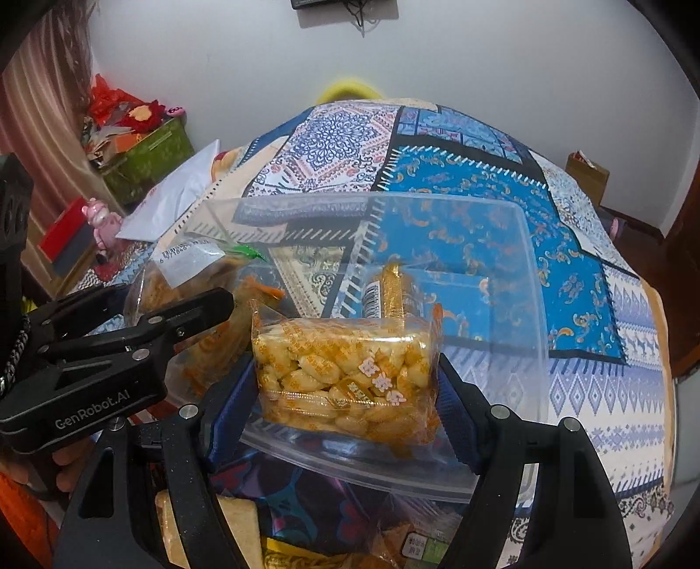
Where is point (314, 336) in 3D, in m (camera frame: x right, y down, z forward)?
(-0.011, 0.018, 0.104)

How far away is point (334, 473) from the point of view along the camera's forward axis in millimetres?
134

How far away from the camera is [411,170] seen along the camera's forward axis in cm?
28.3

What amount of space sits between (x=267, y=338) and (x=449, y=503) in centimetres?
13.9

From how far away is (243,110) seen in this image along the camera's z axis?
111.2 centimetres

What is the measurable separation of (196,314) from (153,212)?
32.77 inches

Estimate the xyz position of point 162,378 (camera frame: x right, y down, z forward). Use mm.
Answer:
(-63, 31, 76)

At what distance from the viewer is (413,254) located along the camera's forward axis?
21.9 cm

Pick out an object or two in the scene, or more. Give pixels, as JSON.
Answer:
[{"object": "clear bin", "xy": [516, 245]}, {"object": "quilt", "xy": [590, 279]}]

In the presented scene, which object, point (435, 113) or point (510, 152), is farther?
point (435, 113)

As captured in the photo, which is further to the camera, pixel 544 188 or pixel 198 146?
pixel 198 146

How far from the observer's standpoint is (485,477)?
4.7cm

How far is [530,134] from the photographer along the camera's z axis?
0.856 m

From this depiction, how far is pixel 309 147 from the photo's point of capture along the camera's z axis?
342 millimetres

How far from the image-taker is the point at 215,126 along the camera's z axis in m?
1.209

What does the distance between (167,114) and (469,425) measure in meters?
1.789

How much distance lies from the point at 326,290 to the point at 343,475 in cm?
14.1

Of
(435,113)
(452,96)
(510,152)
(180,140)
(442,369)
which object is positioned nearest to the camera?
(442,369)
